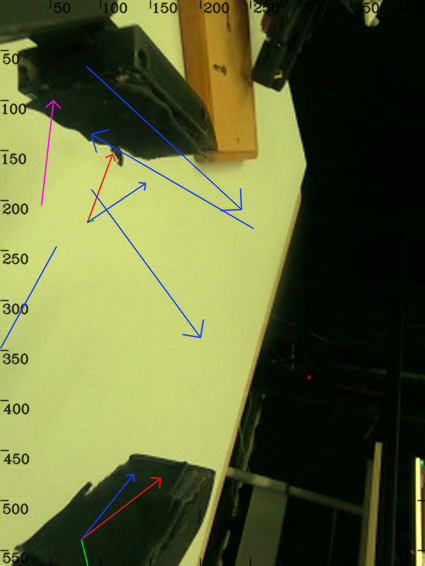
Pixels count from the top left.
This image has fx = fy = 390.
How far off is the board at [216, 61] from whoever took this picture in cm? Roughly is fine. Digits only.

35

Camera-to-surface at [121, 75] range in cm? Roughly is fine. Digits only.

6

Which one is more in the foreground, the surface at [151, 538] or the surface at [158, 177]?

surface at [151, 538]

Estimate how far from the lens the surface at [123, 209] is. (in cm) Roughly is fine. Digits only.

28

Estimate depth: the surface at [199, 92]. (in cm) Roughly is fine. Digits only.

35

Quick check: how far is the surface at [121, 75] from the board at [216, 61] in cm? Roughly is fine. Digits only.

34

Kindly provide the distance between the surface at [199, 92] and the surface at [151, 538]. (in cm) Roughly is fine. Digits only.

35

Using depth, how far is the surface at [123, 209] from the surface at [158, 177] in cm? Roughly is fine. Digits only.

5

